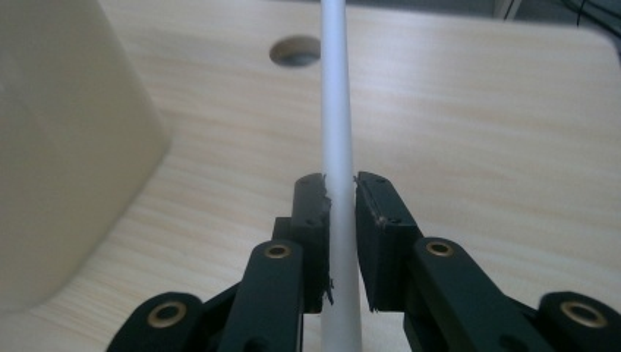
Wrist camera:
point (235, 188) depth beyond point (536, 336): 0.16 m
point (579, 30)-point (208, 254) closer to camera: Point (208, 254)
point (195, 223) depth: 0.19 m
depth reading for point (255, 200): 0.20 m
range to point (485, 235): 0.17 m
